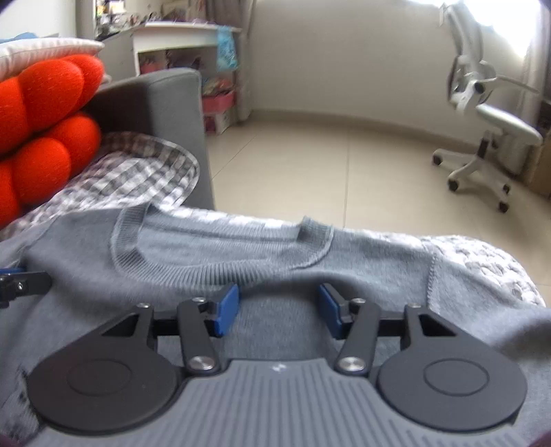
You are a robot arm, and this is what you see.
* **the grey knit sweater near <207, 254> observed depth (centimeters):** 19
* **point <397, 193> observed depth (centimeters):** 104
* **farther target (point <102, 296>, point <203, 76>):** point <203, 76>
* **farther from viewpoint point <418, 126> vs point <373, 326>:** point <418, 126>
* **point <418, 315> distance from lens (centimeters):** 8
